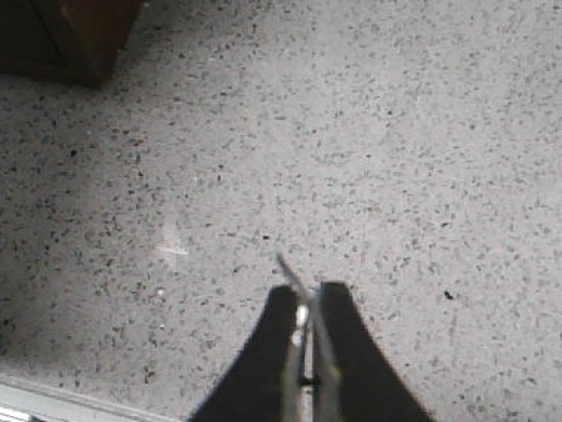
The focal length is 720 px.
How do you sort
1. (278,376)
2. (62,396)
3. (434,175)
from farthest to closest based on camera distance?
(434,175)
(62,396)
(278,376)

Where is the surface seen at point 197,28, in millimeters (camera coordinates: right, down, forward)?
(-39, -84, 331)

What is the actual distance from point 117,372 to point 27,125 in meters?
0.116

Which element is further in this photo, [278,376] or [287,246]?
[287,246]

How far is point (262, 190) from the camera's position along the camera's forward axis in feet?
0.969

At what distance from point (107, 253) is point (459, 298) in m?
0.136

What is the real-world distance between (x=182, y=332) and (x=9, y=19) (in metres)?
0.137

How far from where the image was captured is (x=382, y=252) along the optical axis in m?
0.281

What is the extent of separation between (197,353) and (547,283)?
0.433ft

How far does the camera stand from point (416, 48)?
319mm

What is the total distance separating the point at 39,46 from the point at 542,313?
22.2 centimetres

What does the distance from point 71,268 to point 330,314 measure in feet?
0.668

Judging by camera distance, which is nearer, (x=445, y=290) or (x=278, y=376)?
(x=278, y=376)

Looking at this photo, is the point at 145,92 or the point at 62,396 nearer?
the point at 62,396

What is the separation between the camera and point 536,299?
269 mm

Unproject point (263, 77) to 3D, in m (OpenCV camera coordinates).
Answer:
(-0.008, -0.059, 0.317)

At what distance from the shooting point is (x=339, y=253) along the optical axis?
0.282 m

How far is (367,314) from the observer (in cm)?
27.2

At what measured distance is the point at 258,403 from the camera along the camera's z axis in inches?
3.26

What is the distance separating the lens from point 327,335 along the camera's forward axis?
97 mm

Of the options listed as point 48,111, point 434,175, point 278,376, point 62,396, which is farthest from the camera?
point 48,111

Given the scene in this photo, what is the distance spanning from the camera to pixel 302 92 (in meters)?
0.313

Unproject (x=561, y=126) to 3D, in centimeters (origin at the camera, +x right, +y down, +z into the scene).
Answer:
(11.7, -3.5, 29.7)
